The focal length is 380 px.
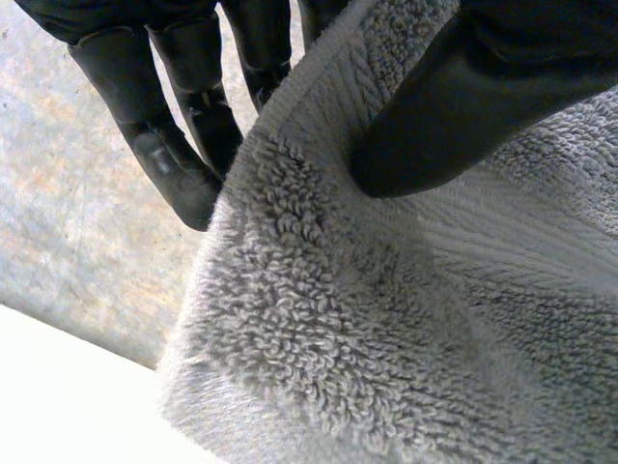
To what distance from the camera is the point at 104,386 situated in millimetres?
514

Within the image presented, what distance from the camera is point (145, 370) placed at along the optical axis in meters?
0.557

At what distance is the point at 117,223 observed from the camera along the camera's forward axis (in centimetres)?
53.7

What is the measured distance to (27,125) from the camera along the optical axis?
0.488 metres

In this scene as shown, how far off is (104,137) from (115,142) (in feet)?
0.047

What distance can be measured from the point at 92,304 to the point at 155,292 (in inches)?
3.54

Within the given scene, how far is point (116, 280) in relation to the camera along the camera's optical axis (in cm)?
55.0

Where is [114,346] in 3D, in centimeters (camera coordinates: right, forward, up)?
(-29.4, 56.7, -16.8)

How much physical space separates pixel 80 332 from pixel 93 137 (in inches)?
11.07

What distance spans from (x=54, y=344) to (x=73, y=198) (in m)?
0.208

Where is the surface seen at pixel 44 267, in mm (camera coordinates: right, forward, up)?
(-372, 527, -45)

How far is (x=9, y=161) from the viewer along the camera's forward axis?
1.611 ft

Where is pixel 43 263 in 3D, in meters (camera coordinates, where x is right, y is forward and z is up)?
(-0.372, 0.525, -0.039)

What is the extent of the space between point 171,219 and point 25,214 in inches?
7.39

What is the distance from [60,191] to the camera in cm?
51.2

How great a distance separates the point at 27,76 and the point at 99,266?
26.1cm

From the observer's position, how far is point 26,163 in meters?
0.496

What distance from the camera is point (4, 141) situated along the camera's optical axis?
0.486 meters
